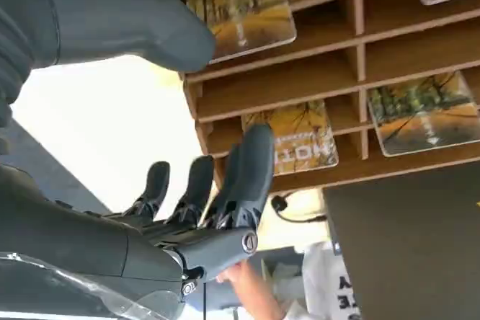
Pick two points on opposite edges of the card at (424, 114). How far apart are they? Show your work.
Actual span ≈ 5.5 cm
Endpoints: (374, 125), (475, 104)
Span in the image = √((475 − 374)² + (125 − 104)²) = 103 px
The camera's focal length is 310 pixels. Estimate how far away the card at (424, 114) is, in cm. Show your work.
Depth = focal length × actual span / span in the image = 310 × 5.5 / 103 = 16.6 cm
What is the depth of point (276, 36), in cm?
14.9
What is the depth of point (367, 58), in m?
0.180
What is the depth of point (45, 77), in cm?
29.2
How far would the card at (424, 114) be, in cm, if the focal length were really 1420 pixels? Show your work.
Depth = focal length × actual span / span in the image = 1420 × 5.5 / 103 = 75.8 cm
